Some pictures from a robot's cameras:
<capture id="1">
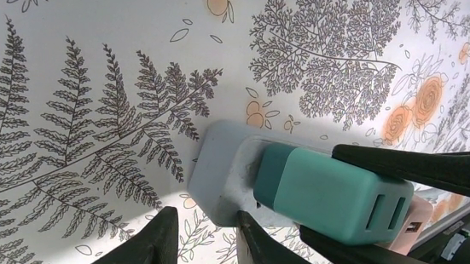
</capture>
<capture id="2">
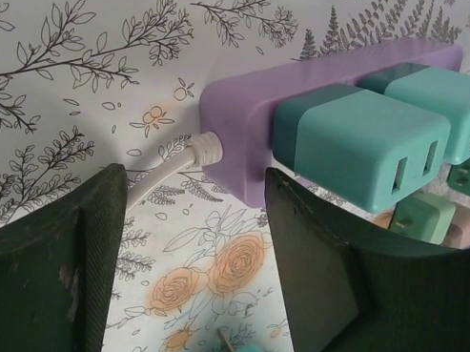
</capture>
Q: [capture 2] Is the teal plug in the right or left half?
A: Right
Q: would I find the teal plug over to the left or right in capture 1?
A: Right
